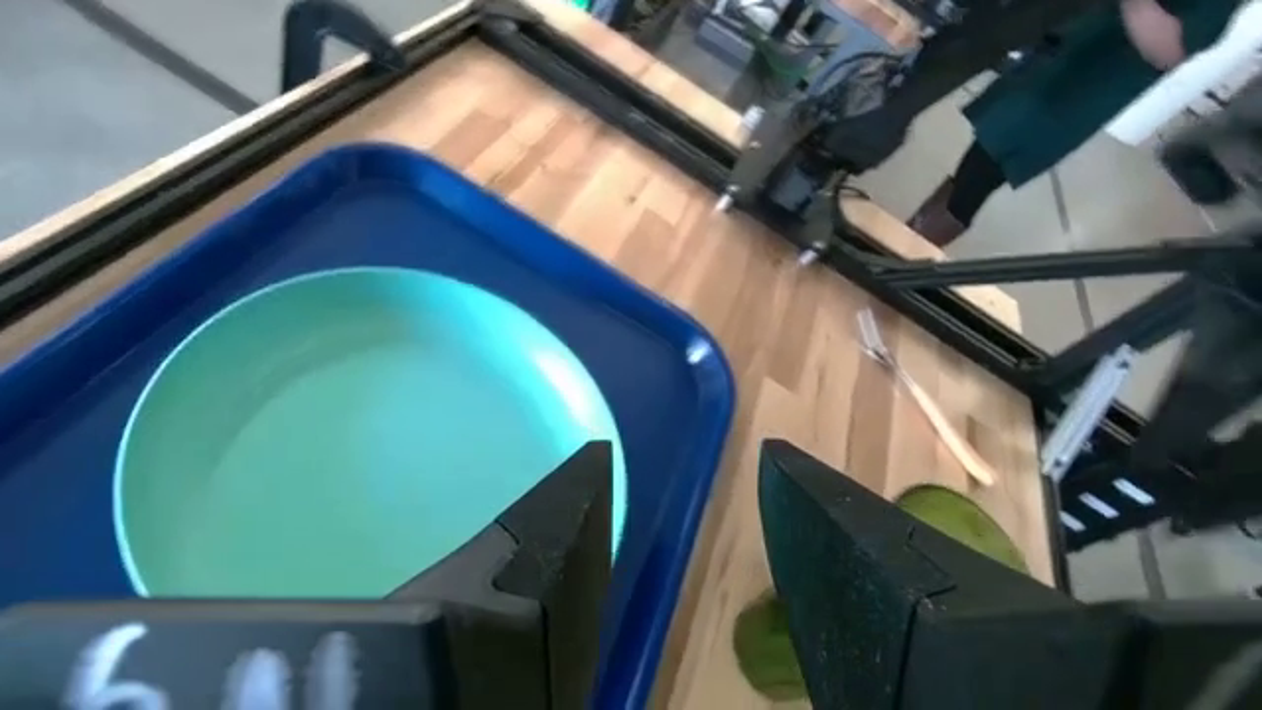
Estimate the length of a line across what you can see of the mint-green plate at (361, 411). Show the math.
True span ≈ 25.1 cm
Edge pixels: (125, 432), (616, 432)
Apparent span = 616 - 125 = 491 px
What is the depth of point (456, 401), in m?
0.406
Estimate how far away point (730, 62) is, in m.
2.728
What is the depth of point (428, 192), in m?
0.505
